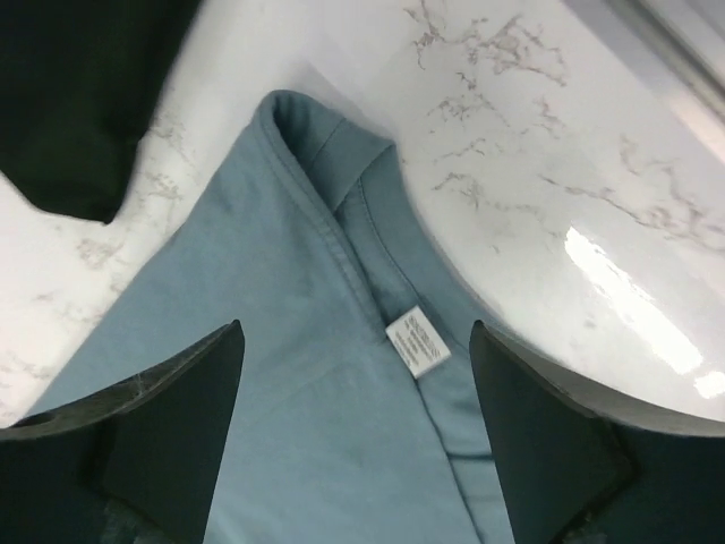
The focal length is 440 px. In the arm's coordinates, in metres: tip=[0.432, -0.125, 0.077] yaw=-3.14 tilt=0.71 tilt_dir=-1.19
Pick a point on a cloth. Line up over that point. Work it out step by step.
Cloth: pixel (303, 244)
Going straight down, the gripper lands at: (393, 293)
Error right in the picture ≈ -0.043 m
Error up in the picture ≈ 0.021 m
Picture right, in the arm's axes = (cos(yaw), sin(yaw)) = (cos(-3.14), sin(-3.14)) = (-1.000, -0.002)
Picture up, in the arm's axes = (-sin(yaw), cos(yaw)) = (0.002, -1.000)
Move = error right × picture right + error up × picture up = -0.043 × (-1.000, -0.002) + 0.021 × (0.002, -1.000) = (0.043, -0.021) m
New position = tip + move = (0.432, -0.125) + (0.043, -0.021) = (0.475, -0.146) m
Length of the move = √(0.043² + (-0.021)²) = 0.048 m
Already lined up (within 0.02 m)? 0.048 ≥ 0.02, so no
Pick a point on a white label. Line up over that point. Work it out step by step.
White label: pixel (414, 337)
Going straight down, the gripper lands at: (393, 293)
Error right in the picture ≈ 0.009 m
Error up in the picture ≈ -0.020 m
Picture right, in the arm's axes = (cos(yaw), sin(yaw)) = (cos(-3.14), sin(-3.14)) = (-1.000, -0.002)
Picture up, in the arm's axes = (-sin(yaw), cos(yaw)) = (0.002, -1.000)
Move = error right × picture right + error up × picture up = 0.009 × (-1.000, -0.002) + (-0.020) × (0.002, -1.000) = (-0.009, 0.020) m
New position = tip + move = (0.432, -0.125) + (-0.009, 0.020) = (0.423, -0.105) m
Length of the move = √((-0.009)² + 0.020²) = 0.022 m
Already lined up (within 0.02 m)? 0.022 ≥ 0.02, so no
